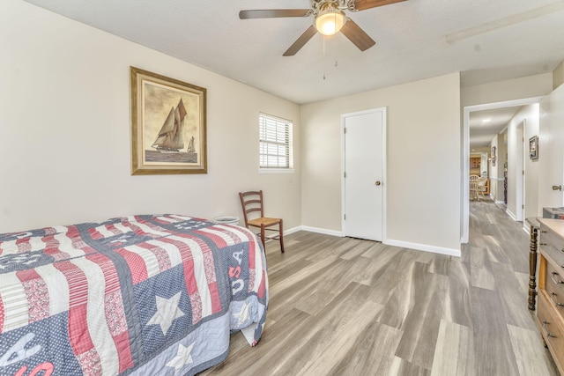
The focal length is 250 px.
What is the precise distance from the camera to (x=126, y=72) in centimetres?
234

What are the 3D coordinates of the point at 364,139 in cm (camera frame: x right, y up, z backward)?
(131, 77, -395)

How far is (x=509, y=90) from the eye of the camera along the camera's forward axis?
345 centimetres

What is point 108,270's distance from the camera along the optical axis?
43.4 inches

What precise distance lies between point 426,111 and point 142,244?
368 cm

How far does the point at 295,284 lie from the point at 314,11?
2.29 m

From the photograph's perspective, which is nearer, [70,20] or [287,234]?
[70,20]

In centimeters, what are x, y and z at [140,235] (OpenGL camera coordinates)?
(-94, -32, -165)

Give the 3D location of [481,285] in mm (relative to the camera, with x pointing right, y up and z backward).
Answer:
(1950, -956, -2422)

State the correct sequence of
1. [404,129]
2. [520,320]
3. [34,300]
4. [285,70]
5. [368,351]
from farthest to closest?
[404,129], [285,70], [520,320], [368,351], [34,300]

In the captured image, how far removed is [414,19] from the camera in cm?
205

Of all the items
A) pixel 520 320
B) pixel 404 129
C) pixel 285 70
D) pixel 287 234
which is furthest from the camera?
pixel 287 234

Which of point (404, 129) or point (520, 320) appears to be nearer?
point (520, 320)

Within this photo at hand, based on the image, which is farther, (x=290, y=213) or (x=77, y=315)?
(x=290, y=213)

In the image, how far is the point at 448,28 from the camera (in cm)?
218

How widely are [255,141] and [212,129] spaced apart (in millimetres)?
770

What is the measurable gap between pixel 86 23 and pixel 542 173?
5274 millimetres

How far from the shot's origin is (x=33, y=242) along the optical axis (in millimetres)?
1477

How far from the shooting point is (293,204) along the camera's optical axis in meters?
4.51

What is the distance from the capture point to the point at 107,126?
2.23 m

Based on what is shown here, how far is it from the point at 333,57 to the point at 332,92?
1213mm

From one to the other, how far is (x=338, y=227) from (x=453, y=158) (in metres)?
1.97

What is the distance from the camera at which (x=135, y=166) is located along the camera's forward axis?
2393 mm
